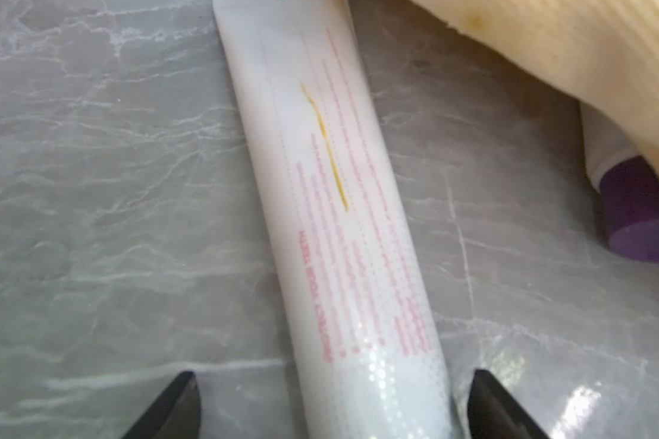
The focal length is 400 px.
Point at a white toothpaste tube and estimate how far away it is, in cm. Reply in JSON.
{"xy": [382, 423], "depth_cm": 8.4}
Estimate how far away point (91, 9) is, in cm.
14.3
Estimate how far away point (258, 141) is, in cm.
11.3
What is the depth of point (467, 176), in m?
0.130
